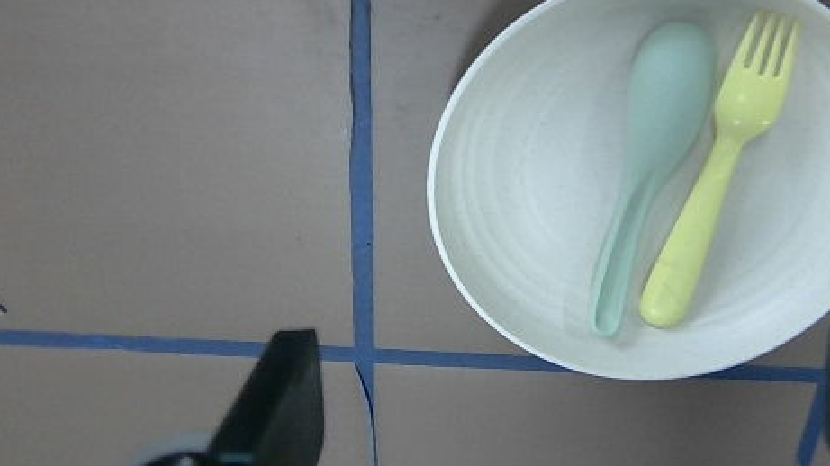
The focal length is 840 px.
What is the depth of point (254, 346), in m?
0.420
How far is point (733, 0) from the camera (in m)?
0.340
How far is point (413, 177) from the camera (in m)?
0.378
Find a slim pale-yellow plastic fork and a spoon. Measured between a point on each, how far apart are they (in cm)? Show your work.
Slim pale-yellow plastic fork: pixel (755, 83), depth ≈ 34.1 cm
Spoon: pixel (670, 74), depth ≈ 34.7 cm
Offset in the image plane ≈ 3.3 cm
Depth offset = 34.7 − 34.1 = 0.6 cm
Total distance = √(offset in the image plane² + depth offset²) = √(3.3² + 0.6²) = 3.4 cm
